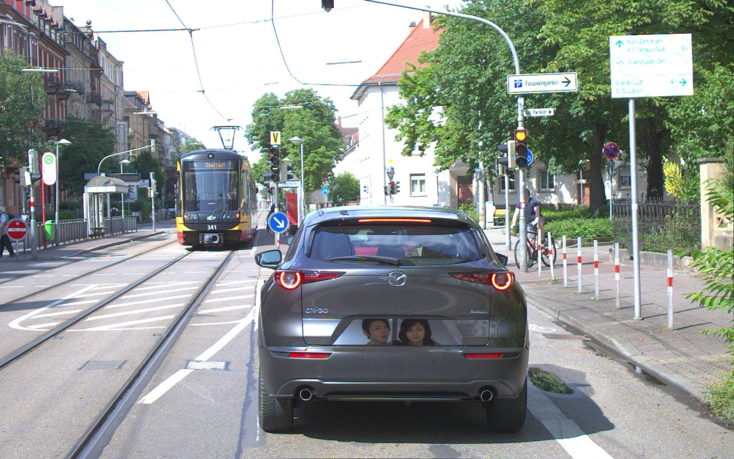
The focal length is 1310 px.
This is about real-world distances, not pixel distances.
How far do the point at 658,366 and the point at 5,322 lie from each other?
9.00 metres

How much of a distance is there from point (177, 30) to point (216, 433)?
23.6 m

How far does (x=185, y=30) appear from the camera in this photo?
31023mm

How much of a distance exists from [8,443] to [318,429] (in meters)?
2.03

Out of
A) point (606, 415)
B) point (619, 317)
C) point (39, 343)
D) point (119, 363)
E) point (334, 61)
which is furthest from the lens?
point (334, 61)

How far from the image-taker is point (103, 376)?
11.8 m

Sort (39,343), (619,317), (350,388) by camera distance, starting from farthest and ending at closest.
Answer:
(619,317), (39,343), (350,388)

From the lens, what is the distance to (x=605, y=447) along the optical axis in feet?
28.3

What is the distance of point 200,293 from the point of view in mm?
22370

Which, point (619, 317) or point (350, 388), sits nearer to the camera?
point (350, 388)

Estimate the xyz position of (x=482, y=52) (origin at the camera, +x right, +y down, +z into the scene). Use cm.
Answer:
(427, -623, 4759)

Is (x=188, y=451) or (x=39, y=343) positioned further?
(x=39, y=343)

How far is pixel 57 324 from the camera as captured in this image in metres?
17.1

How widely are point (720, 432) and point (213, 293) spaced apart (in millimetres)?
14511

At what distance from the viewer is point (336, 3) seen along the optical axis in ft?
90.7

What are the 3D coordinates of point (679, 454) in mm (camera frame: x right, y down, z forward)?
(1976, 1432, 8230)

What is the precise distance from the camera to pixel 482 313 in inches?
323

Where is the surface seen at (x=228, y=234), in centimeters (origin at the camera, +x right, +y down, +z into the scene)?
(-455, 32, 4390)

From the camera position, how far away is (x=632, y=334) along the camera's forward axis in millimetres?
15164

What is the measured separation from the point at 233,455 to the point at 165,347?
20.4 feet

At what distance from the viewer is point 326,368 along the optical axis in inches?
319

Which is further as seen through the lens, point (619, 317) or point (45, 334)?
point (619, 317)

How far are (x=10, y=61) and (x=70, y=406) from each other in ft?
231
